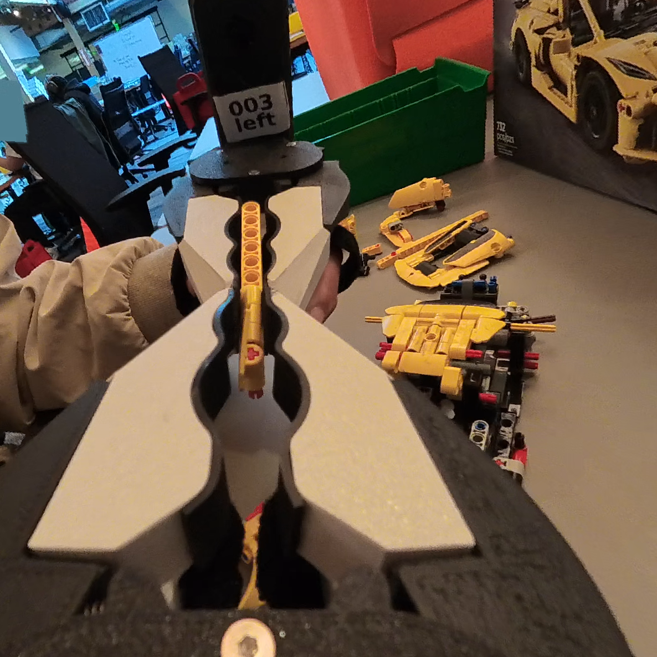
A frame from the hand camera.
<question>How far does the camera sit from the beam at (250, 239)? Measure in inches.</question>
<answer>It's about 6.3 in away.</answer>
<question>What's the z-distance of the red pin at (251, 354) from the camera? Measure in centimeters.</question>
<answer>Depth: 12.8 cm.</answer>
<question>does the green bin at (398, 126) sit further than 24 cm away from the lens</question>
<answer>yes</answer>
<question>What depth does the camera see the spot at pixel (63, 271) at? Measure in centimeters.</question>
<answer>The camera is 37.2 cm from the spot at pixel (63, 271).</answer>
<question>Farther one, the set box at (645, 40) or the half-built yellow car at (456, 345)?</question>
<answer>Farther: the set box</answer>
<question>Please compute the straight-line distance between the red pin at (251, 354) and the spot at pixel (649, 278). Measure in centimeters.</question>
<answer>That's roughly 35.1 cm.</answer>
